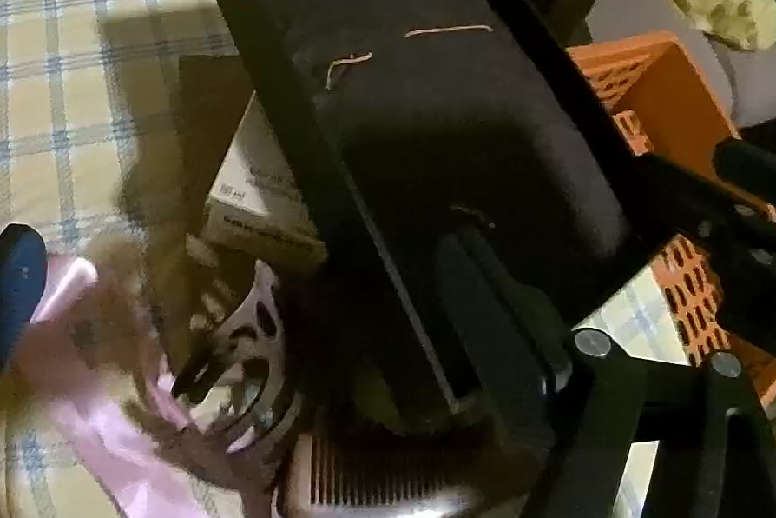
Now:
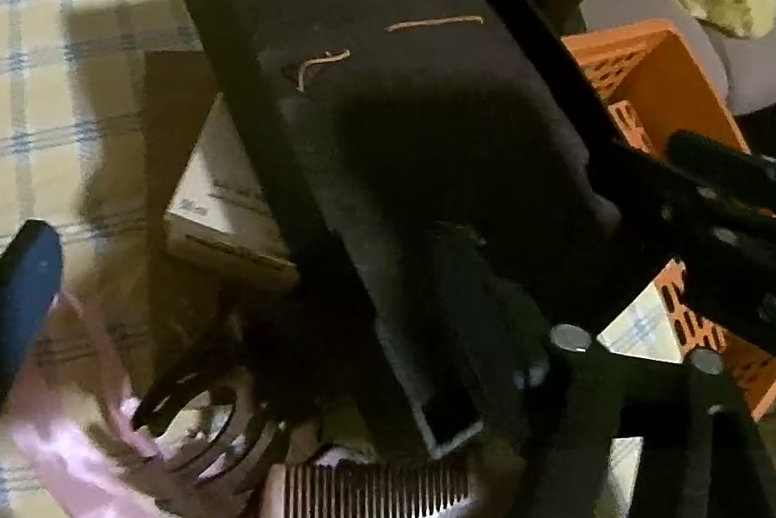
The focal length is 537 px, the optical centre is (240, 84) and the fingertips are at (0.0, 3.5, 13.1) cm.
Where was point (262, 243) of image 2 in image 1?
[295, 225]
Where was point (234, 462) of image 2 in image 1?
[263, 434]
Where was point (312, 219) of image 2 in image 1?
[342, 203]
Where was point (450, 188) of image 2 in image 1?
[464, 182]
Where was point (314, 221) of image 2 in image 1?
[344, 205]
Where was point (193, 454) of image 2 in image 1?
[224, 426]
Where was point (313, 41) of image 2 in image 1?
[339, 44]
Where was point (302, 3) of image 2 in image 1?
[328, 11]
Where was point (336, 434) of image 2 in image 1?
[362, 403]
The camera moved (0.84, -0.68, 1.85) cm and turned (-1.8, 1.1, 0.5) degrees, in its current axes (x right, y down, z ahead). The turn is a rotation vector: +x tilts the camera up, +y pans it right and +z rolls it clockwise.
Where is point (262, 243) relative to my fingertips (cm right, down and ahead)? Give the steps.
In image 1: (295, 225)
Lens distortion: small
With the camera's turn undone = (295, 225) rotated by (1.8, -1.1, -0.5) degrees = (285, 206)
Parallax in y = 206 - 243 = -37 px
Pixels from centre = 206 - 84 = 122 px
Depth = (focal length × move down - pixels from centre × move ahead) / parallax = (537 × (-0.68) - 122 × 1.85) / (-37) = (-365.16 - 225.7) / (-37) = -590.86 / (-37) = 16.0 cm
Right of the camera ≈ 0.7 cm
Down from the camera ≈ 4.9 cm
From the fingertips = (right, down, depth) - fingertips = (0.7, 4.9, 16.0) - (0.0, 3.5, 13.1) = (0.7, 1.4, 2.9) cm
Is that point where the fingertips would close? no
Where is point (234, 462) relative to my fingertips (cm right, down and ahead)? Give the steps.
In image 1: (263, 434)
Lens distortion: too large to triangulate
Depth by eye ≈ 13.9 cm
Right of the camera ≈ -0.2 cm
Down from the camera ≈ 12.0 cm
From the fingertips = (right, down, depth) - fingertips = (-0.2, 12.0, 13.9) - (0.0, 3.5, 13.1) = (-0.2, 8.5, 0.8) cm
Is that point where the fingertips would close? no
